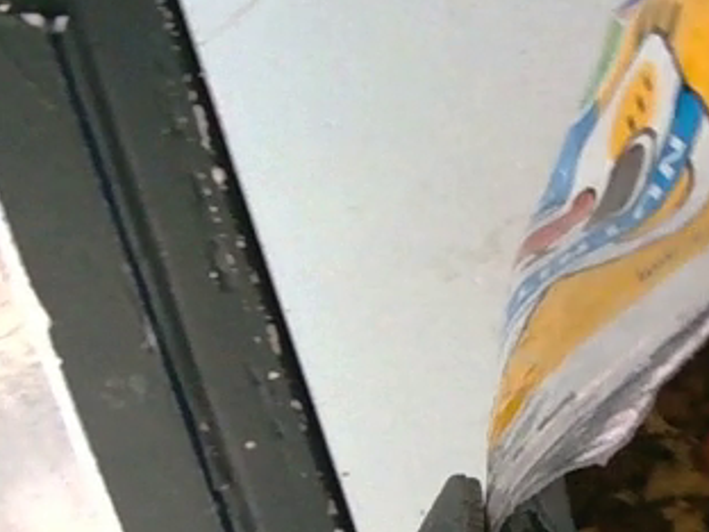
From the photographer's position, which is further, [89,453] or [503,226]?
[89,453]

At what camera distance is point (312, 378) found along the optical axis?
1.549 ft

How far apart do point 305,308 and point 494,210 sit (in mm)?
102

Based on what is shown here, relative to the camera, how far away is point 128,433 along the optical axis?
0.507 metres

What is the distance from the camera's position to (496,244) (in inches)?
16.93

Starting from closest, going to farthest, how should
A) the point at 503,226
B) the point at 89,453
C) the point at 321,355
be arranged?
the point at 503,226
the point at 321,355
the point at 89,453

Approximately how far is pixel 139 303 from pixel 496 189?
0.604 ft

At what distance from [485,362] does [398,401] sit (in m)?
0.047

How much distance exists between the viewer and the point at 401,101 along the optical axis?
43.7 centimetres

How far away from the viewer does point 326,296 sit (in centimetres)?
46.3

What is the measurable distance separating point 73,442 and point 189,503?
7.0 centimetres

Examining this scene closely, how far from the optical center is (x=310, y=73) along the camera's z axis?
1.478ft

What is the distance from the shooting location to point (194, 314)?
48.7cm

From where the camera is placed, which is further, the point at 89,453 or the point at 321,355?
the point at 89,453

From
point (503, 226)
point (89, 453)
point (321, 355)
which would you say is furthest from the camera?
point (89, 453)

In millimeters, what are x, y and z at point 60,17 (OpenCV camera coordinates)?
(-132, -113, 487)

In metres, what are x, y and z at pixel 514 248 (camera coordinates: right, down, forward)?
(0.071, -0.007, 0.427)

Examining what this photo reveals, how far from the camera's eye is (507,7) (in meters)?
0.415

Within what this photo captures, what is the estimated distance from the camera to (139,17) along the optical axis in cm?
47.4

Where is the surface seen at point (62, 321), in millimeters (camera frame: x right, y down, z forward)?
(-143, 29, 511)

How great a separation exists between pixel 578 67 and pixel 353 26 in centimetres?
10.0

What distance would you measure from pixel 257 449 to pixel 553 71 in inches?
8.94

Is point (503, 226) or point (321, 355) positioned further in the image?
point (321, 355)
